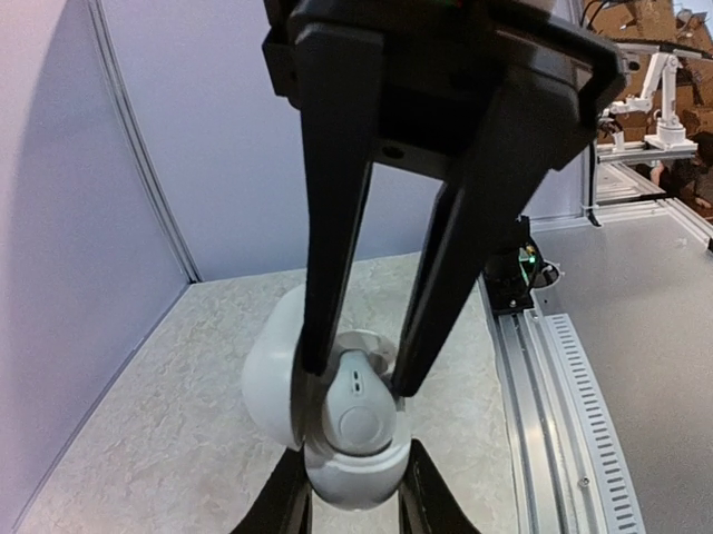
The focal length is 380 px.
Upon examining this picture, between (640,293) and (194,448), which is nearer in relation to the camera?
(194,448)

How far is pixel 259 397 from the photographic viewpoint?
0.073 meters

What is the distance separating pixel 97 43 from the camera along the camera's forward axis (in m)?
0.681

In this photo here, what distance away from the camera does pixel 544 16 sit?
2.91 inches

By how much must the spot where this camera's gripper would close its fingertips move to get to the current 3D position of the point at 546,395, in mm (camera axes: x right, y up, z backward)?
(239, -113, -318)

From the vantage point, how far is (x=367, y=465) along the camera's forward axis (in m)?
0.069

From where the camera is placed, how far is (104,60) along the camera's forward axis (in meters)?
0.706

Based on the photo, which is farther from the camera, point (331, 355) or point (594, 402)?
point (594, 402)

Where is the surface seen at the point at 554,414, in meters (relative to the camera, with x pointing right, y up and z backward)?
(0.239, -0.181, -0.384)

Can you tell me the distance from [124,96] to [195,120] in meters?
0.221

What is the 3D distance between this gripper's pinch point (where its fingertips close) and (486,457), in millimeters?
351

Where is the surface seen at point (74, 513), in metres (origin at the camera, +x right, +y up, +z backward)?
(-0.415, -0.373, -0.369)

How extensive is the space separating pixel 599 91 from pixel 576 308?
540mm

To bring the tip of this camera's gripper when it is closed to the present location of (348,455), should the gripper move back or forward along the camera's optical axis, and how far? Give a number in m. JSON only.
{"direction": "back", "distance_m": 0.022}

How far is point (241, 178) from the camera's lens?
33.30 inches

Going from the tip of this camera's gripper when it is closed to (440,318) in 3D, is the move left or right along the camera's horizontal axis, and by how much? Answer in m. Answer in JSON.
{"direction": "right", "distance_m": 0.018}

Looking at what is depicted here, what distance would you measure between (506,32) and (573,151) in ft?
0.152

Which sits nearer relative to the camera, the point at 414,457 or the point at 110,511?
the point at 414,457

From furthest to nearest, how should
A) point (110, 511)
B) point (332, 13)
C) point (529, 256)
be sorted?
point (529, 256), point (110, 511), point (332, 13)

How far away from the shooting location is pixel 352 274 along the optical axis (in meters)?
0.788

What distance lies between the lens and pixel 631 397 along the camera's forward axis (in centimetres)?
36.0

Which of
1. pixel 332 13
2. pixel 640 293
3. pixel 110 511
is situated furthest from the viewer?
pixel 640 293

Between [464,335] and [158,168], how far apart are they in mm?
814

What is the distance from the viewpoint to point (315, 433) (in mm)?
75

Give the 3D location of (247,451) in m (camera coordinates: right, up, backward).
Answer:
(-0.141, -0.252, -0.449)

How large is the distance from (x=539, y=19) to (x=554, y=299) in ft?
1.879
